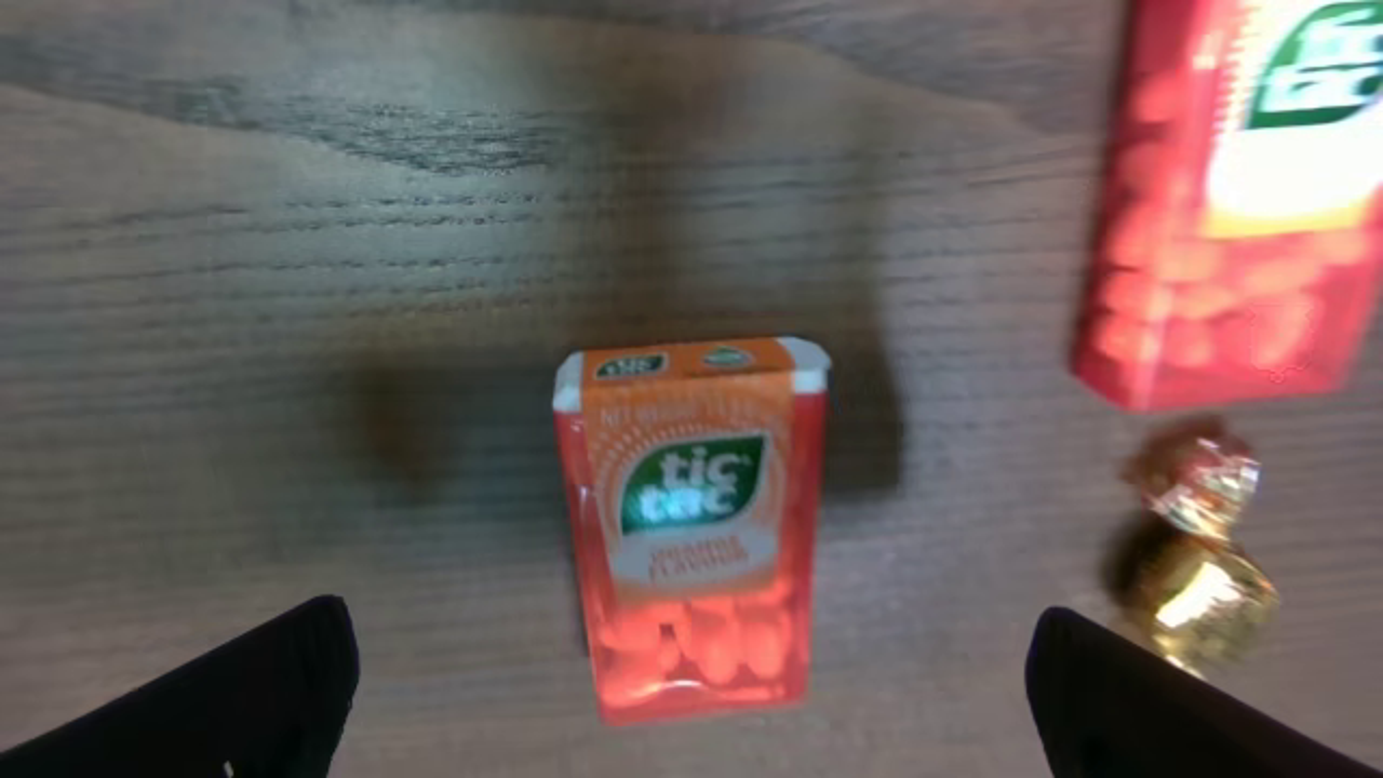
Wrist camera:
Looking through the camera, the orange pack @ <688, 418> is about 10 cm away.
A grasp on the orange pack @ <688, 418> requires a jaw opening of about 4 cm.
